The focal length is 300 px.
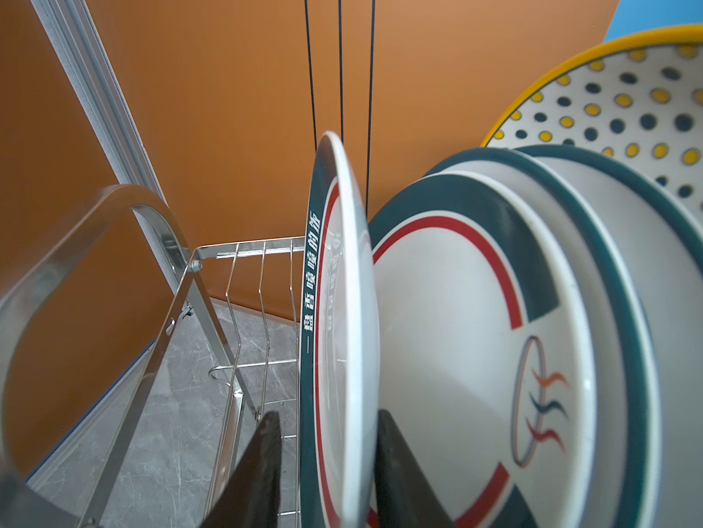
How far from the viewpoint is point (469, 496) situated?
0.104 metres

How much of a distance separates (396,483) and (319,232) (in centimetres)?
13.6

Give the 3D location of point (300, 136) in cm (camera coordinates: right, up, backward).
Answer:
(-7.0, 16.1, -39.0)

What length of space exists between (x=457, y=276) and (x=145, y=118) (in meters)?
0.535

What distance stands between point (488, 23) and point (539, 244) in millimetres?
283

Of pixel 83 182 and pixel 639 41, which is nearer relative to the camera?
pixel 639 41

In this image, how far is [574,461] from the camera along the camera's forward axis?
0.240ft

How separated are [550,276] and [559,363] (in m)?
0.022

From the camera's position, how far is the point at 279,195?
0.458m

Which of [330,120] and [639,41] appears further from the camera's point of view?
[330,120]

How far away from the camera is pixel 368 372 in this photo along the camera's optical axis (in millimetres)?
68

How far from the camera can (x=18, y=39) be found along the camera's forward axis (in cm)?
33.0

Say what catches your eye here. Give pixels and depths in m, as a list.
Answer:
- larger yellow-rimmed dotted plate (650, 104): 0.120 m

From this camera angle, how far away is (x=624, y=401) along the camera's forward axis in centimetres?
7.1

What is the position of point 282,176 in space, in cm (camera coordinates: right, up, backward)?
(-10.6, 12.3, -43.6)

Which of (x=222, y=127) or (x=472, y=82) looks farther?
(x=222, y=127)

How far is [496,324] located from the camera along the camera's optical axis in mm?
109

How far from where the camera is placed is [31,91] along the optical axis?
350 mm
